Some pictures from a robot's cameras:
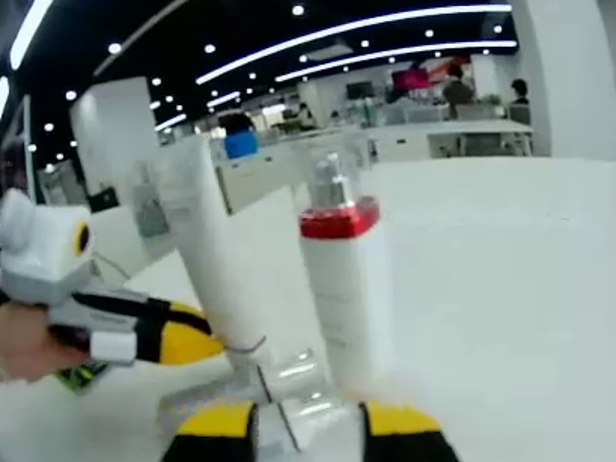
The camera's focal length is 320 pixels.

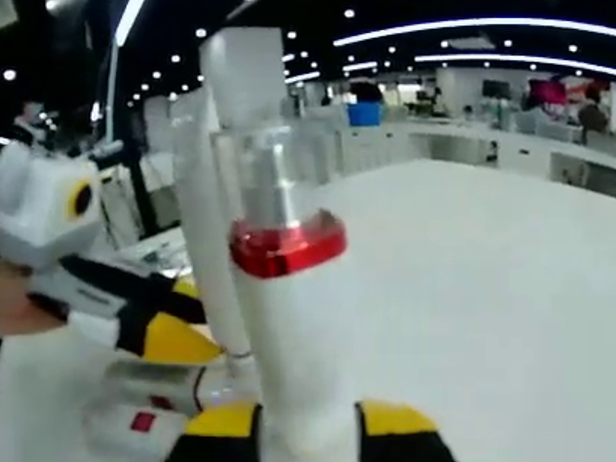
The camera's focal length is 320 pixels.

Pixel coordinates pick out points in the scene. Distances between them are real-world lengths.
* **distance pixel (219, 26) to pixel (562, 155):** 450.9cm.
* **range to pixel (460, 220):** 45.6cm.
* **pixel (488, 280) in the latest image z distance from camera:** 29.0cm.
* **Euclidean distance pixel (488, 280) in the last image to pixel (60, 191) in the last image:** 37.8cm.
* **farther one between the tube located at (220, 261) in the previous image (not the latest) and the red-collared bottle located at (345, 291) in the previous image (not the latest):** The tube.
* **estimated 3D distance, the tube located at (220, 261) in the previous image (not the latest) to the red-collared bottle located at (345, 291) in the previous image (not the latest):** 8.0cm.
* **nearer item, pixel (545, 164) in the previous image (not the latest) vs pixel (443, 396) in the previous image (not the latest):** Pixel (443, 396) in the previous image (not the latest).
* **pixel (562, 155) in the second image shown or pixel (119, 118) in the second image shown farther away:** Pixel (562, 155) in the second image shown.
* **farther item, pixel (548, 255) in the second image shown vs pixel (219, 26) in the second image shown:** Pixel (219, 26) in the second image shown.
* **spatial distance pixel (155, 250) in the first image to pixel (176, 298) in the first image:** 312.1cm.
